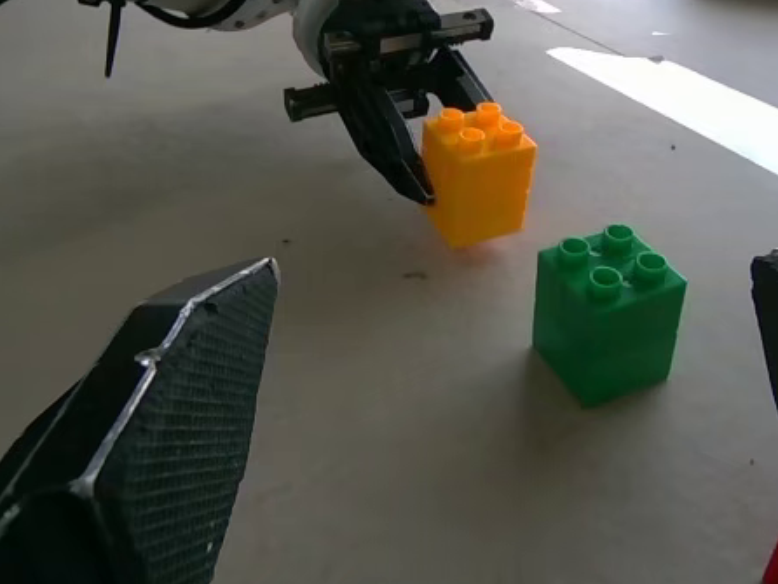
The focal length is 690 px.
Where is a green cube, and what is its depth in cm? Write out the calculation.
Pixel: (611, 297)
Opposite edges: (536, 310), (679, 320)
Apparent size = √((679 - 536)² + (320 - 310)²) = 143 px
True size ≈ 4.1 cm
Distance from the camera = focal length × true size / apparent size = 690 × 4.1 / 143 = 19.8 cm
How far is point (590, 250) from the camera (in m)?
0.205
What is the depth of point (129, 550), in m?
0.060
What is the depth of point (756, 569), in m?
0.159
